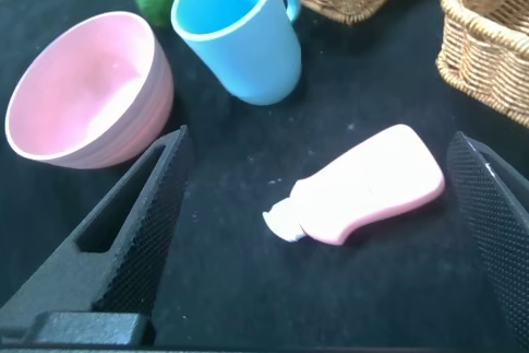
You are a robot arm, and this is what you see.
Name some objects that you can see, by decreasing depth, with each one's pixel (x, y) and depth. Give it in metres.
1. pink bowl: [101, 92]; 0.364 m
2. pink bottle: [392, 173]; 0.222 m

